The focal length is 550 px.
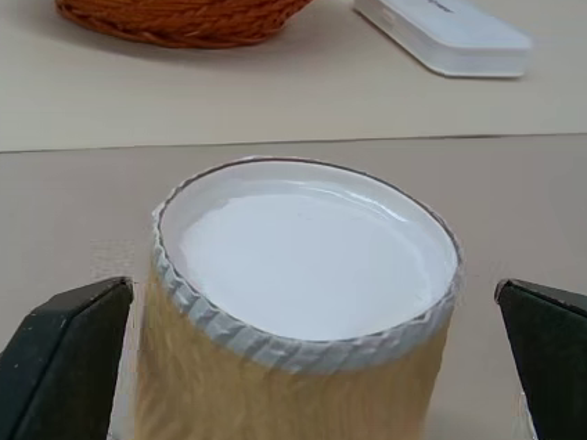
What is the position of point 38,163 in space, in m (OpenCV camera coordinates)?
(-0.131, -0.029, 0.278)

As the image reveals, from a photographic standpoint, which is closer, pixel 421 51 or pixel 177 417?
pixel 177 417

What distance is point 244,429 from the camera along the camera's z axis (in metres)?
0.09

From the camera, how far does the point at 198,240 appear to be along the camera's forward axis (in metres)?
0.10

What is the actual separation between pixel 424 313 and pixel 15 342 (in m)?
0.06

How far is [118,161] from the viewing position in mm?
288

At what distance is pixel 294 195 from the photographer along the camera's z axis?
0.12 meters

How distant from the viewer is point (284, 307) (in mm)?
87

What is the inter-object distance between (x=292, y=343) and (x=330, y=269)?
0.071ft

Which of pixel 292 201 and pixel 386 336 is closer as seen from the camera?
pixel 386 336

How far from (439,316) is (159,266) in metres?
0.05

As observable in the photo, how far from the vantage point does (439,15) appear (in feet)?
1.62

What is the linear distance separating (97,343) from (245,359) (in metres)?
0.02

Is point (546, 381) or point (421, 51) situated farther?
point (421, 51)

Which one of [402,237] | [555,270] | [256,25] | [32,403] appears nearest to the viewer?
[32,403]

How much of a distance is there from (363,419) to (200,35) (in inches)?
15.16

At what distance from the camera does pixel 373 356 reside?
0.09 m

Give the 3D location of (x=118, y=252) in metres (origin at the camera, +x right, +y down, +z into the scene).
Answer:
(-0.073, 0.014, 0.226)

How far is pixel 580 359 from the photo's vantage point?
0.08 metres

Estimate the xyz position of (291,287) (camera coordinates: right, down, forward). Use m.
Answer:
(0.000, 0.012, 0.093)

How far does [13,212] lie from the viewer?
24.2 centimetres

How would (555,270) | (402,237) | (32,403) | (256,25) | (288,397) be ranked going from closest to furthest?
1. (32,403)
2. (288,397)
3. (402,237)
4. (555,270)
5. (256,25)

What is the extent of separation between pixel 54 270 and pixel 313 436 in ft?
0.52
